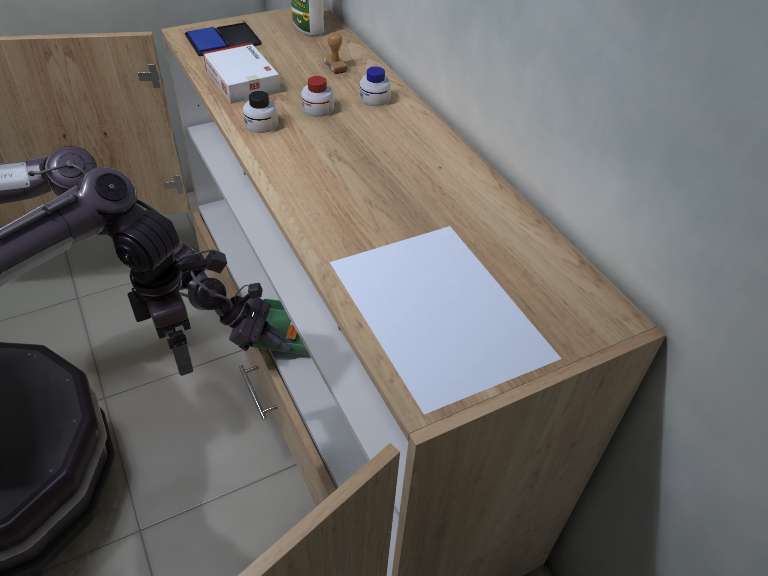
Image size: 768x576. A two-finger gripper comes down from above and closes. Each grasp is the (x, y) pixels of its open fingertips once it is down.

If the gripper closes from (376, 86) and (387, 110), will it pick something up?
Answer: No

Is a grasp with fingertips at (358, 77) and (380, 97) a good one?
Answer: Yes

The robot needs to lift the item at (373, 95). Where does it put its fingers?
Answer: [[356, 85], [394, 88]]

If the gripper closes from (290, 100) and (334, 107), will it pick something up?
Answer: No

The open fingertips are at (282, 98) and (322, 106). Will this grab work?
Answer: No

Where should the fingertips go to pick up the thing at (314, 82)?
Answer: [[294, 97], [339, 96]]

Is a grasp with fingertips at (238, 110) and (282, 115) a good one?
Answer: Yes

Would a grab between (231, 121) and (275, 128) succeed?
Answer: No

